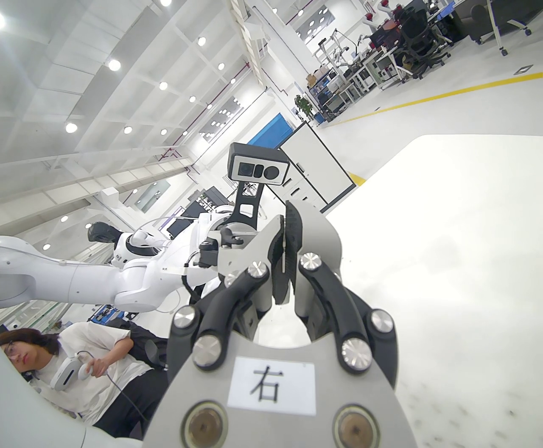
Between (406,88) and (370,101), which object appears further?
(370,101)

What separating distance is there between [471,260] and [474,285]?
34 millimetres

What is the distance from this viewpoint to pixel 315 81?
203.57 inches

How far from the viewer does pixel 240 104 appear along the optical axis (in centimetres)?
610.3

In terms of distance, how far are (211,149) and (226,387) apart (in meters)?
6.407

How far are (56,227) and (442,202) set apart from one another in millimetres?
5333

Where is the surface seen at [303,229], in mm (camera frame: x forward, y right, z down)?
(100, 16, 8)

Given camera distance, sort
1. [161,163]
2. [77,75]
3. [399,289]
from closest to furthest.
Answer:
[399,289] → [77,75] → [161,163]

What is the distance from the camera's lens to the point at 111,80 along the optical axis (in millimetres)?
3217

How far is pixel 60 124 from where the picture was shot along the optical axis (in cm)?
304.8

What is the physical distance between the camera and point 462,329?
181mm

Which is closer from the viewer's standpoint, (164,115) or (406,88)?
(406,88)

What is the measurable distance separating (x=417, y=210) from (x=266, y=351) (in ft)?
1.255

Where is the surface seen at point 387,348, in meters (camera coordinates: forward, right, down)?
(0.061, 0.036, 0.042)

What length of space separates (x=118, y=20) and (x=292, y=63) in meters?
3.630

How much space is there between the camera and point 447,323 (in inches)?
7.66

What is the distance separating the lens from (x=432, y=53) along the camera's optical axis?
3.237m

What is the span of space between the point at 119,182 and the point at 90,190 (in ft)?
2.275

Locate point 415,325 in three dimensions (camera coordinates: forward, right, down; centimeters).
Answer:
(21.6, 16.0, 12.4)

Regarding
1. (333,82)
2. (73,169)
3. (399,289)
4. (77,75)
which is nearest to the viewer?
(399,289)

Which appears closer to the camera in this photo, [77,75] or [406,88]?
[77,75]

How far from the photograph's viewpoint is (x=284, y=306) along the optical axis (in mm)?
432

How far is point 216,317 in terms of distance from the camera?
65 mm
